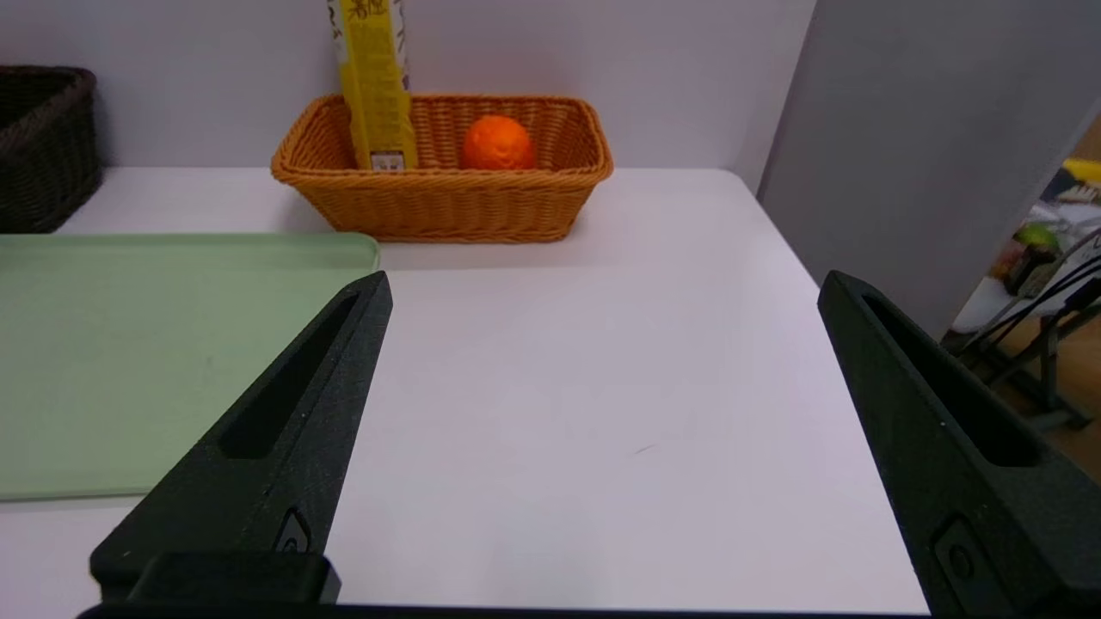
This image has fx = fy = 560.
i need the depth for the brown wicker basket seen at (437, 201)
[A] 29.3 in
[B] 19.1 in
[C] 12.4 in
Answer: [B]
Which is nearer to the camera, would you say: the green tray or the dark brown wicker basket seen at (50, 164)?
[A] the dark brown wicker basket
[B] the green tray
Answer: [B]
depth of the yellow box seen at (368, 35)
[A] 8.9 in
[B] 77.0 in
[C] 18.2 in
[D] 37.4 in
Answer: [C]
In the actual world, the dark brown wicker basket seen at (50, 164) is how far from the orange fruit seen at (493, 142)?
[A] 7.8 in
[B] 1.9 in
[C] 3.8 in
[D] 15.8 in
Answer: [D]
